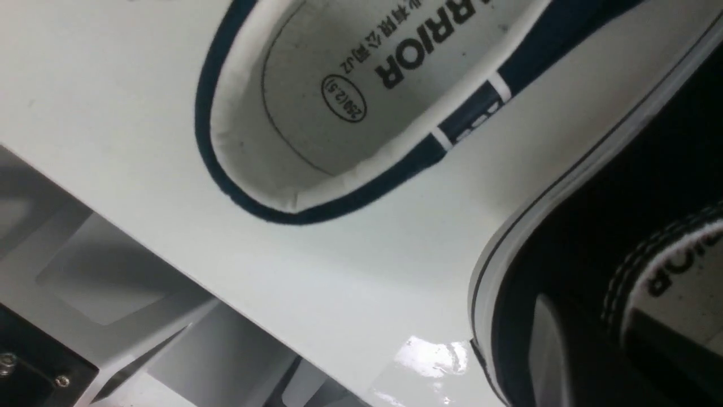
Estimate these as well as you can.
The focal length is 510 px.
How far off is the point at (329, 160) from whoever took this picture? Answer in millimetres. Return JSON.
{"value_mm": 167}
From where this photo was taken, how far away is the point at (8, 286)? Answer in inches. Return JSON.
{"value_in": 10.5}
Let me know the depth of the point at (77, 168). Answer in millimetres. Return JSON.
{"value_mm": 211}
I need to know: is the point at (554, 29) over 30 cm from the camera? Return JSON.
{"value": false}
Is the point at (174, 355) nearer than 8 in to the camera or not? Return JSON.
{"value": false}
